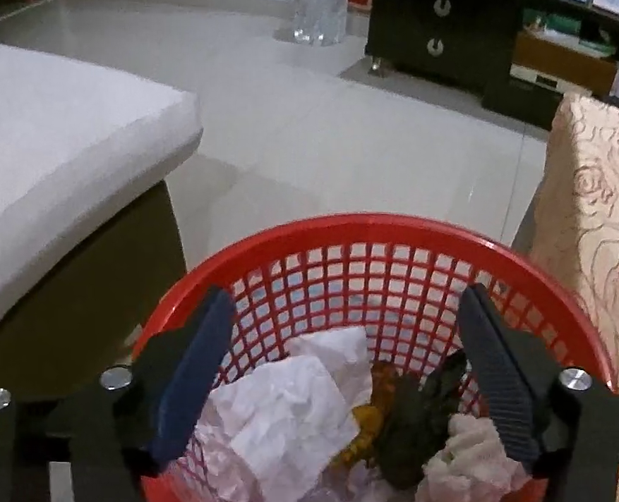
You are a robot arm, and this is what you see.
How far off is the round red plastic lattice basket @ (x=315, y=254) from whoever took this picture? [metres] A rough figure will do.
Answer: About 0.26 m
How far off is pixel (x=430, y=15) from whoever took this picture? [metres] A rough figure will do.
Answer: About 1.21 m
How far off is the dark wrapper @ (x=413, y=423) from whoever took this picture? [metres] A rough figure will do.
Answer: About 0.22 m
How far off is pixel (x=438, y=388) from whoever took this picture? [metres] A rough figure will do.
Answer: About 0.22 m
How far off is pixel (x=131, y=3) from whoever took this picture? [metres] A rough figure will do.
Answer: About 2.22 m
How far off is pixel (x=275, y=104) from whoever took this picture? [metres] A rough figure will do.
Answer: About 1.30 m
